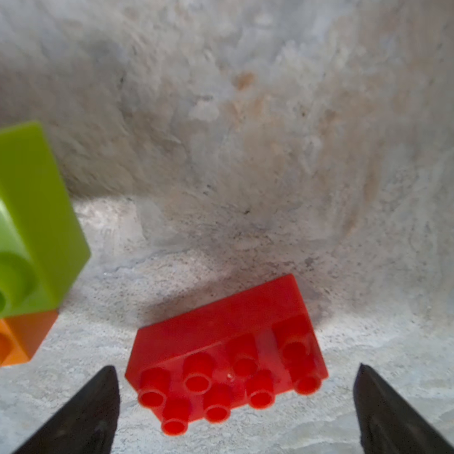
The z-distance from the camera to the loose red brick near column 224, row 355 is 9.2 centimetres.
The distance separating the loose red brick near column 224, row 355 and the bench near column 277, row 124 is roughly 6.9 centimetres.
In this image, the depth of the bench near column 277, row 124 is roughly 8.1 centimetres.
